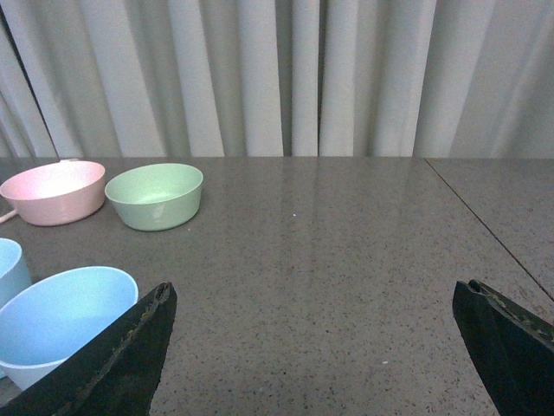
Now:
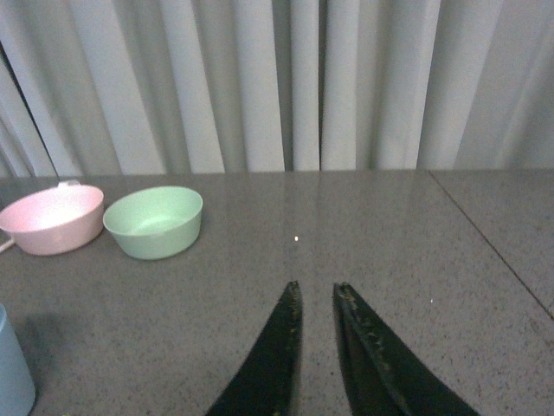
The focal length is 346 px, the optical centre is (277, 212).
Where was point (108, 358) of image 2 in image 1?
hidden
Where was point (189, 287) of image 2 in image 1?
[188, 255]
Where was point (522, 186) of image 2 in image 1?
[515, 174]
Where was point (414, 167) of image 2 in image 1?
[410, 155]
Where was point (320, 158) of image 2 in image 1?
[318, 144]
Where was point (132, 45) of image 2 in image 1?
[137, 27]
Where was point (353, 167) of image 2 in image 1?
[350, 154]
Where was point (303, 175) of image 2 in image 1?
[301, 160]
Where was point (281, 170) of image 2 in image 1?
[280, 155]
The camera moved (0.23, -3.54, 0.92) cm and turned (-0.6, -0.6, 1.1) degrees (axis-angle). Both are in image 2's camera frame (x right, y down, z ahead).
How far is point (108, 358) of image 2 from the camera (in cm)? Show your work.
Match in image 1: hidden, so can't triangulate
Depth by eye ≈ 29.5 cm
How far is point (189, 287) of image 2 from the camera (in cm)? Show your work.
Match in image 1: (188, 255)
Lens distortion: small
Without the rotation = (188, 255) rotated by (0.6, 0.6, -1.1) degrees = (193, 253)
Parallax in y = 253 - 287 = -34 px
Pixels from centre = 253 - 212 = 41 px
Depth = (focal length · move down - pixels from centre · move ahead) / parallax = (346 · (-3.54) - 41 · 0.92) / (-34) = (-1224.84 - 37.72) / (-34) = -1262.56 / (-34) = 37.1 cm
